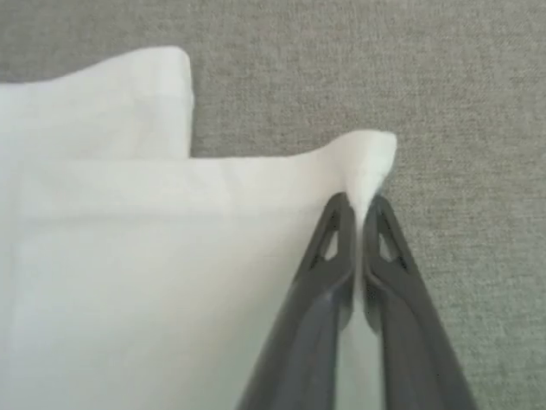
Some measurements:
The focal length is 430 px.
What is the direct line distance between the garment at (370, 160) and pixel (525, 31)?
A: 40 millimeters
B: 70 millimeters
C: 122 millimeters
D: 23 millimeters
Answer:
B
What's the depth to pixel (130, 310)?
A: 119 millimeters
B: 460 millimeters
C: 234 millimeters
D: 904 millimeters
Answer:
A
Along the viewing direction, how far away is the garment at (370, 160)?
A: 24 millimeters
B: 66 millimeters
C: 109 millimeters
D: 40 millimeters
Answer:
C
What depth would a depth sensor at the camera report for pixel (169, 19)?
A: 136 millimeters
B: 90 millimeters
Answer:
A
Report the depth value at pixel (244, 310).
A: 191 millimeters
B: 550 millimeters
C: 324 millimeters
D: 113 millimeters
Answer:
D
